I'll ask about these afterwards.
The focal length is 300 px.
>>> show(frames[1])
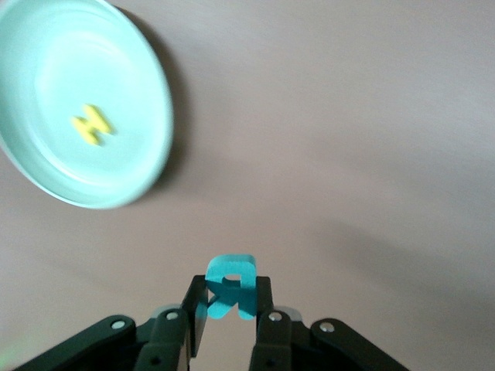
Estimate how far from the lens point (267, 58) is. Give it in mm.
About 252mm.
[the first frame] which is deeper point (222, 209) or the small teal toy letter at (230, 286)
Point (222, 209).
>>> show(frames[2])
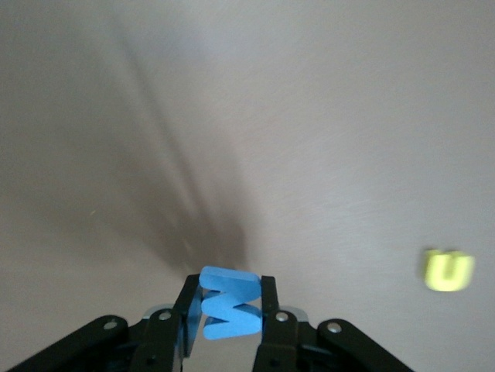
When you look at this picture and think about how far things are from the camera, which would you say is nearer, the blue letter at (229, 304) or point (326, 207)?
The blue letter at (229, 304).
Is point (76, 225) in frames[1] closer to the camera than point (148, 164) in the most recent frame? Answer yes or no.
No.
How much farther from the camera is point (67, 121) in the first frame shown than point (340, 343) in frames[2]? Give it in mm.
206mm.
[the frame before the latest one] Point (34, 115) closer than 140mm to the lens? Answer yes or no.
No.
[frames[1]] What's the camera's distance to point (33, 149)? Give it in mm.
About 318mm.
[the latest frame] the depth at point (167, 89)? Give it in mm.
About 161mm.
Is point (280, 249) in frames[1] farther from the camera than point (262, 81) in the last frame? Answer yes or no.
Yes.
